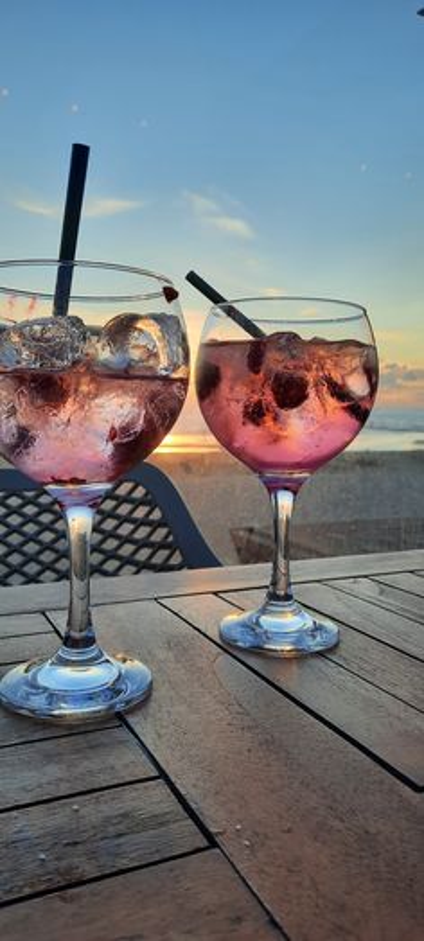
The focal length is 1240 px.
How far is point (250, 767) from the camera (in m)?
0.49
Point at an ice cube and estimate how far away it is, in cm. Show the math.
Pixel: (142, 345)
Opposite edges: (97, 345), (185, 345)
Apparent span = 185 - 97 = 88 px
Physical span ≈ 3.9 cm
Depth = focal length · physical span / apparent span = 1240 · 3.9 / 88 = 55.0 cm
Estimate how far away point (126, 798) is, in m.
0.47
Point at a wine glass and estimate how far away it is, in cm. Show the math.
Pixel: (286, 426)
Opposite edges: (279, 652), (290, 297)
Apparent span = √((290 - 279)² + (652 - 297)²) = 355 px
Physical span ≈ 18.8 cm
Depth = focal length · physical span / apparent span = 1240 · 18.8 / 355 = 65.7 cm
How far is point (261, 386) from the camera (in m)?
0.65
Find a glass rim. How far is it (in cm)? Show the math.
Pixel: (295, 299)
Opposite edges: (212, 306), (367, 313)
Apparent span = √((367 - 212)² + (313 - 306)²) = 155 px
Physical span ≈ 8.3 cm
Depth = focal length · physical span / apparent span = 1240 · 8.3 / 155 = 66.4 cm
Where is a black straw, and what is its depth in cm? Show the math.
Pixel: (70, 227)
Opposite edges: (60, 315), (81, 144)
Apparent span = √((81 - 60)² + (315 - 144)²) = 172 px
Physical span ≈ 8.3 cm
Depth = focal length · physical span / apparent span = 1240 · 8.3 / 172 = 59.8 cm
